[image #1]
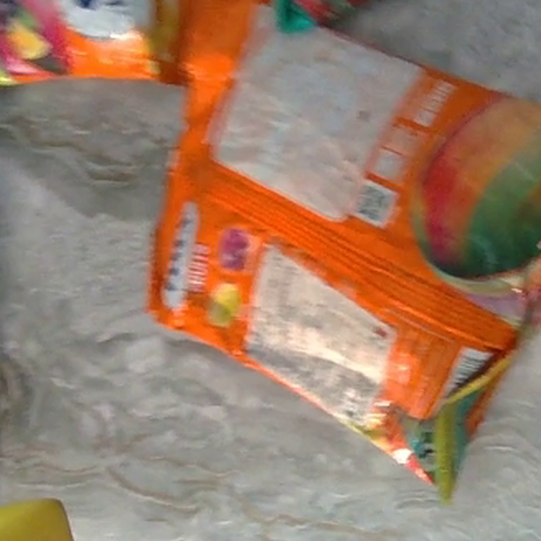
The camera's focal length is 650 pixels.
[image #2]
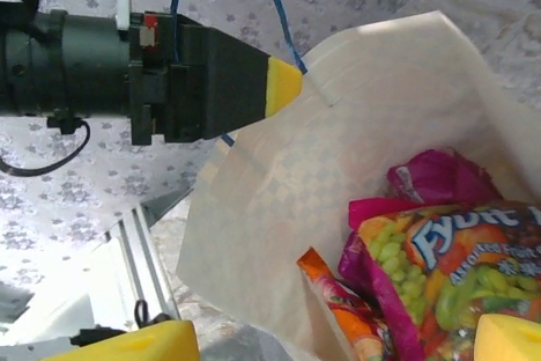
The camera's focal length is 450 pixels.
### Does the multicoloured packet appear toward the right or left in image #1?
right

